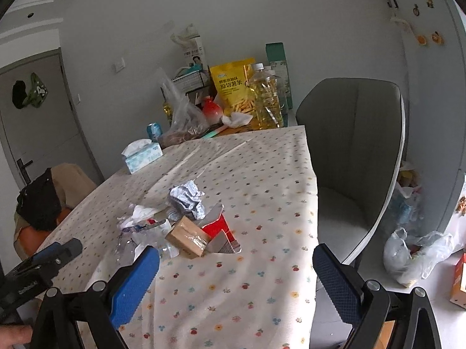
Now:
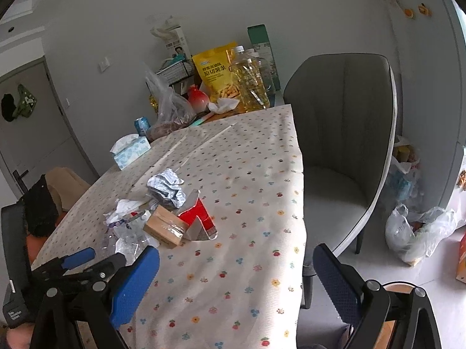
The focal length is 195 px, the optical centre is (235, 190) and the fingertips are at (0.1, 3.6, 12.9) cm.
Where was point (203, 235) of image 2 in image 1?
[227, 248]
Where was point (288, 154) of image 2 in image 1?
[303, 176]
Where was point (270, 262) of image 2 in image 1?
[290, 276]
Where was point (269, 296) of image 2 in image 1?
[289, 306]
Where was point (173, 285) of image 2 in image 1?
[194, 294]
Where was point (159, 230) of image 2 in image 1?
[183, 241]
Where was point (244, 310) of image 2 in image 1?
[266, 319]
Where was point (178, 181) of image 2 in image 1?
[199, 194]
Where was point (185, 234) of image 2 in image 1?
[207, 246]
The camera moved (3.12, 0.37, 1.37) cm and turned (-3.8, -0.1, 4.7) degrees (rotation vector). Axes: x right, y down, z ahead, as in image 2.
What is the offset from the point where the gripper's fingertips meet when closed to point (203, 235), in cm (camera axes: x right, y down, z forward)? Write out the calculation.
Same point in image 1: (227, 248)
Lens distortion: small
With the camera's turn undone = (227, 248) rotated by (3.8, 0.1, -4.7) degrees = (232, 235)
Parallax in x = 232 - 203 = 29 px
Pixels from centre = 232 - 235 = -3 px
Depth = (focal length * move right - pixels from centre * move ahead) / parallax = (195 * 3.12 - (-3) * 1.37) / 29 = (608.4 - (-4.11)) / 29 = 612.51 / 29 = 21.1 cm
Right of the camera: about -3.5 cm
Down from the camera: about 5.1 cm
From the fingertips = (right, down, depth) - fingertips = (-3.5, 5.1, 21.1) - (0.1, 3.6, 12.9) = (-3.6, 1.5, 8.2) cm
Would the fingertips close on that exact spot? no
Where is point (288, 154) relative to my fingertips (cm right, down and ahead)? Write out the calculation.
Same point in image 1: (303, 176)
Lens distortion: too large to triangulate
Depth by eye: about 32.3 cm
Right of the camera: about 9.2 cm
Down from the camera: about -6.1 cm
From the fingertips = (right, down, depth) - fingertips = (9.2, -6.1, 32.3) - (0.1, 3.6, 12.9) = (9.1, -9.7, 19.4) cm
Would the fingertips close on that exact spot? no
